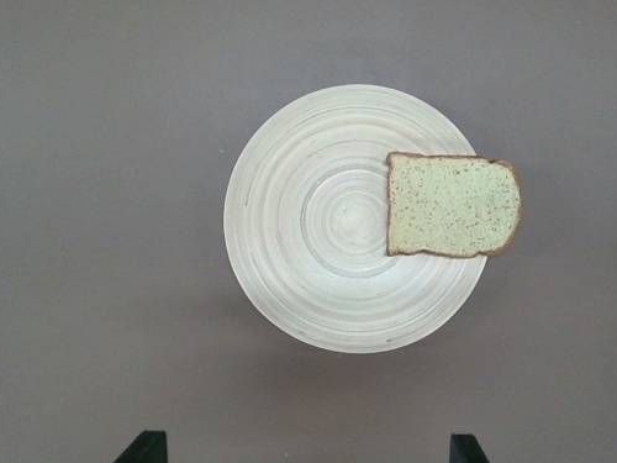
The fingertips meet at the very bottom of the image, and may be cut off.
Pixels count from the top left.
Is the gap between the fingertips and the bread at (453, 204) smaller than 60 cm?
Yes.
How far off is the plate at (305, 201) from whoever took this picture, in cm? Round it.
55
The gripper should point straight at the plate at (305, 201). How far must it move in each in-plane direction, in cm? Round it. Use signs: + is right and down.
[-3, -10]
